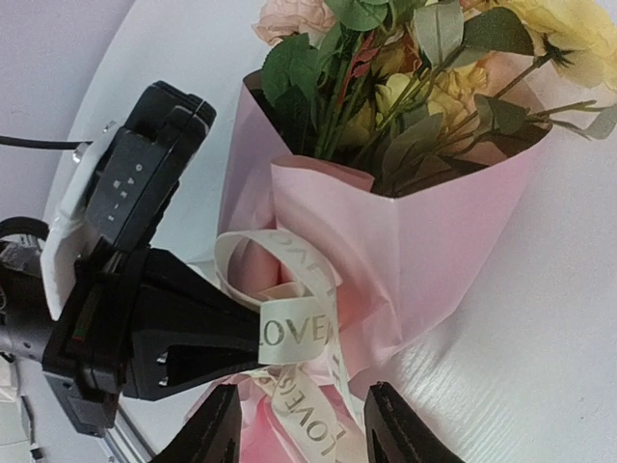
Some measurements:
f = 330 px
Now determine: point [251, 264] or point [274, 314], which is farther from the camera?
point [251, 264]
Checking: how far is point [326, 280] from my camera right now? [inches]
4.8
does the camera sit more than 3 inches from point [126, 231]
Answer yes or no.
Yes.
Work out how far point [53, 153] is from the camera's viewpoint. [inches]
19.4
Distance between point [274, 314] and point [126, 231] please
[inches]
2.3
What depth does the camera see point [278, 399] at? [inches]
5.6
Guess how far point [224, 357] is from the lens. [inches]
6.1
